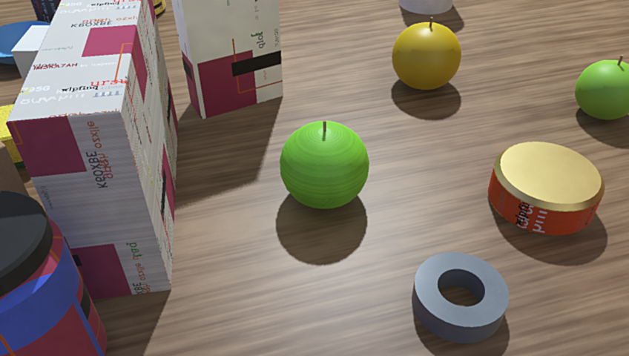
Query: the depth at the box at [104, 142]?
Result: Approx. 305 mm
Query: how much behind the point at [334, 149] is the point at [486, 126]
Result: Approx. 130 mm
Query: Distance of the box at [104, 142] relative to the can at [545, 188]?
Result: Approx. 321 mm
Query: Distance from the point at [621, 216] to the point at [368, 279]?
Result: Approx. 223 mm
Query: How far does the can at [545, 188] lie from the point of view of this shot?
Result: Approx. 424 mm
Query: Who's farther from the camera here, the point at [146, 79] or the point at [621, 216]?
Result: The point at [621, 216]
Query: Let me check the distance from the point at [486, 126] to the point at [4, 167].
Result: Approx. 430 mm
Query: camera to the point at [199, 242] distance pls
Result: Approx. 430 mm
